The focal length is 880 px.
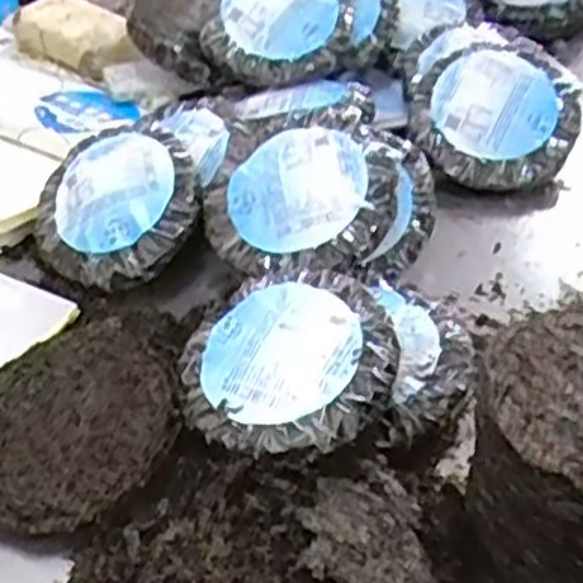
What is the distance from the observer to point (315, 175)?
0.883m

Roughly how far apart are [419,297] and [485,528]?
0.248 meters

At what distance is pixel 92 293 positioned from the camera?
3.106 ft

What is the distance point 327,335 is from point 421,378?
9.7 centimetres

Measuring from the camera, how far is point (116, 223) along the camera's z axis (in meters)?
0.927

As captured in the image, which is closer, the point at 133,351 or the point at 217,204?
the point at 133,351

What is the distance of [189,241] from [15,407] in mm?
263

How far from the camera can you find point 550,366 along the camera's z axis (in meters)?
0.650

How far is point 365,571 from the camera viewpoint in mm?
667

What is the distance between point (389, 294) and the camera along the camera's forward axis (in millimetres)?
842

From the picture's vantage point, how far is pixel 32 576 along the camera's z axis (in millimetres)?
723

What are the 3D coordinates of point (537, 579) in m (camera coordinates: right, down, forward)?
(0.182, 0.214, 0.658)

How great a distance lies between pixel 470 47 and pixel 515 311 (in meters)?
0.353

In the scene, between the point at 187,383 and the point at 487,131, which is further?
the point at 487,131

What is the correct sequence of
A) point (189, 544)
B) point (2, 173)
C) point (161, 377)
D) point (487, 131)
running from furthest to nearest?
point (2, 173)
point (487, 131)
point (161, 377)
point (189, 544)

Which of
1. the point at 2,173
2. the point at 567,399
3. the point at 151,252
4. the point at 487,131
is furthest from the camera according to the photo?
the point at 2,173

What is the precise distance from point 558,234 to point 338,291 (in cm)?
31.2

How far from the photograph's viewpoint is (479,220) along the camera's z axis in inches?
40.08

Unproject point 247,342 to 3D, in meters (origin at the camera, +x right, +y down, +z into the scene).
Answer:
(-0.039, 0.046, 0.787)

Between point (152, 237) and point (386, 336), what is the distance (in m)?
0.291

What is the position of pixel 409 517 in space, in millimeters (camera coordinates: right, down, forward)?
(95, 183, 712)

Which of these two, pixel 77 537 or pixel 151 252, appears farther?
pixel 151 252

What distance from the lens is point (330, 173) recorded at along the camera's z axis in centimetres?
88.3
